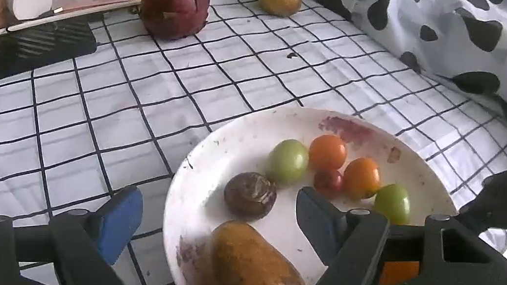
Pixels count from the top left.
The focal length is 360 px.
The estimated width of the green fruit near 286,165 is 0.028 m.
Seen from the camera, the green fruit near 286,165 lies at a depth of 0.243 m.
